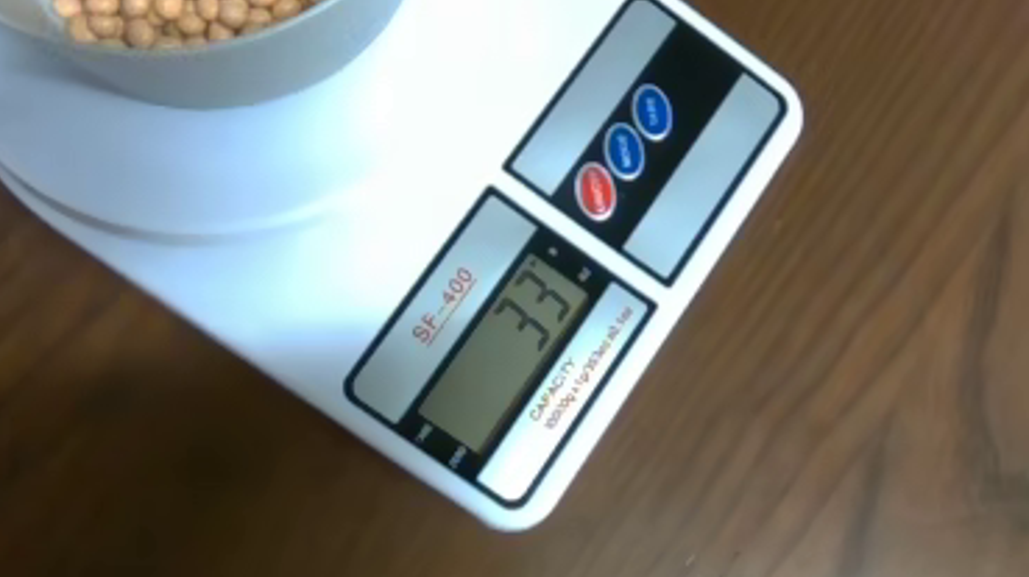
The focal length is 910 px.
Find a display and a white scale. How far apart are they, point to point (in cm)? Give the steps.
Display: pixel (520, 333), depth: about 23.9 cm
White scale: pixel (439, 229), depth: about 23.8 cm
Difference across the image: about 3.4 cm
Depth difference = 23.9 - 23.8 = 0.1 cm
Straight-line distance = sqrt(difference across the image^2 + depth difference^2) = sqrt(3.4^2 + 0.1^2) = 3.4 cm
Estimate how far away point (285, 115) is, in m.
0.221
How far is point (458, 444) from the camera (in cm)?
23.2
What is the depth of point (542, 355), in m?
0.239
